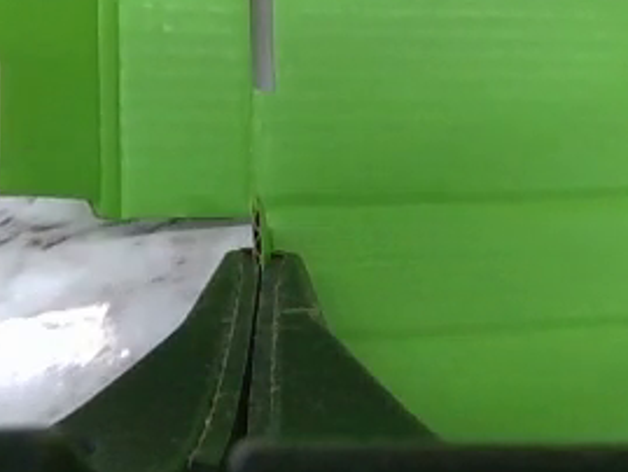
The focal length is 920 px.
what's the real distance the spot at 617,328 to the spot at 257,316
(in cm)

8.4 centimetres

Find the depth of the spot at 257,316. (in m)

0.114 metres

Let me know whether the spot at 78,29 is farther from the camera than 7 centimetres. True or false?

true

